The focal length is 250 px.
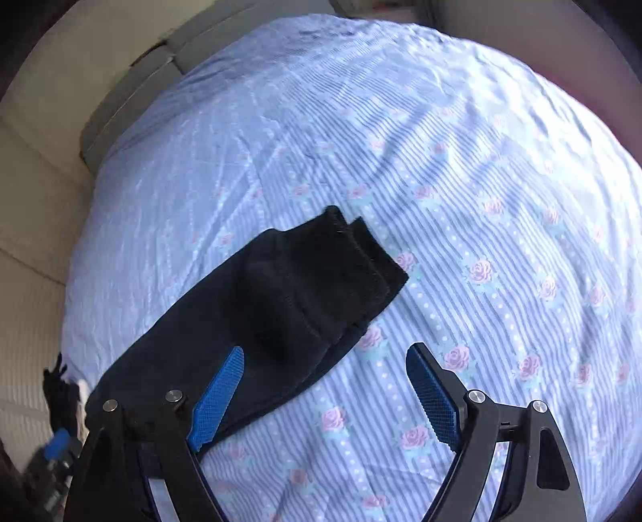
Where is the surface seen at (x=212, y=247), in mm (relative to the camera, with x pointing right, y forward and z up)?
(-144, 300, 36)

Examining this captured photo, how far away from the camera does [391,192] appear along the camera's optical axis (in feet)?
0.83

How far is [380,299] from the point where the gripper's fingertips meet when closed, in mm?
92

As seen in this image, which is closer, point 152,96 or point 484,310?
point 484,310

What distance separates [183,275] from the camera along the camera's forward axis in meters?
0.30

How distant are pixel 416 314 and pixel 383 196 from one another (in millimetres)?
129

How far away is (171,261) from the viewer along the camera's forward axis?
31.9cm

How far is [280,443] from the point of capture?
203 millimetres

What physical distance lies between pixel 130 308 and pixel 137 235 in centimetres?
15.0

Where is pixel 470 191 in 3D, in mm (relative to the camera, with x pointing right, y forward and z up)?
(162, 226, 92)

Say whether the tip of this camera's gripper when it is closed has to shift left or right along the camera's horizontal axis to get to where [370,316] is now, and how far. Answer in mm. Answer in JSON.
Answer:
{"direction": "right", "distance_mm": 39}

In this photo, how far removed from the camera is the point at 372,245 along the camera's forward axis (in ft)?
0.73

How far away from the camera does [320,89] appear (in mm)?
367

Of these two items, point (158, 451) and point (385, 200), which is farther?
point (385, 200)

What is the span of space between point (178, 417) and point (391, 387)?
7.09 inches

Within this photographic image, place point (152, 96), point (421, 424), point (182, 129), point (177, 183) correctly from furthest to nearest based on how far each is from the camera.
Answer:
1. point (152, 96)
2. point (182, 129)
3. point (177, 183)
4. point (421, 424)

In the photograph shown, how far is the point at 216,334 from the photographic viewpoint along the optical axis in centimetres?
22.8

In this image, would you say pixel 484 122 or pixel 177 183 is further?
pixel 177 183

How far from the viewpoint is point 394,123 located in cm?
28.7

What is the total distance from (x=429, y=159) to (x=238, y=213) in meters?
0.25

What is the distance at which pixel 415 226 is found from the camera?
0.23 metres

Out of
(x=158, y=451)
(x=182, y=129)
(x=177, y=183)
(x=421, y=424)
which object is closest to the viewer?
(x=158, y=451)

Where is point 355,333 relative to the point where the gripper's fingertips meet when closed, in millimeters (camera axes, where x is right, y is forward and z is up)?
(26, 76, -13)

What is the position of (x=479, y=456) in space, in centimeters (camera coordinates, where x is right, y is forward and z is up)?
(4.3, 4.4, -4.9)

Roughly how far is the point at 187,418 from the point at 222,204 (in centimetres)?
31.3

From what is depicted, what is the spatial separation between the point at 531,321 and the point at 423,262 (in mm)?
129

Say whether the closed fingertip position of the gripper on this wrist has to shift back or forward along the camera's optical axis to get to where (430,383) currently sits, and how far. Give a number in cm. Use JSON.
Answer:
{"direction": "back", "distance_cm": 4.4}
